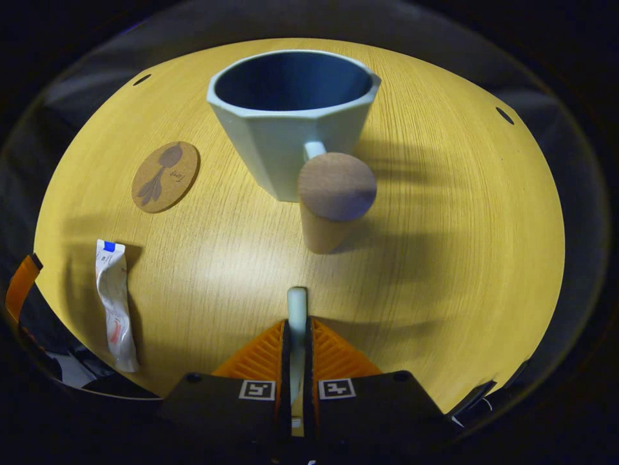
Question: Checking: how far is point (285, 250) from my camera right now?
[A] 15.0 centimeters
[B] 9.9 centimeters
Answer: A

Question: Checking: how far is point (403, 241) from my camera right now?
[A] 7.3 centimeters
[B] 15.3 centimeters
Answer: B

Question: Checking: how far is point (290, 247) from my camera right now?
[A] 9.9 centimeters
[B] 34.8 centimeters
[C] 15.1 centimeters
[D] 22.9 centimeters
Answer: C

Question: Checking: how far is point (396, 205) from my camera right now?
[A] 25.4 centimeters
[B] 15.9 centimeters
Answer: B

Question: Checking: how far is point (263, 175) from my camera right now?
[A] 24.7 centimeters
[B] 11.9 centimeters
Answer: B

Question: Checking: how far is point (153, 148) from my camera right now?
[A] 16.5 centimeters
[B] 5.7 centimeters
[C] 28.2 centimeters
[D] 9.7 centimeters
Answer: A

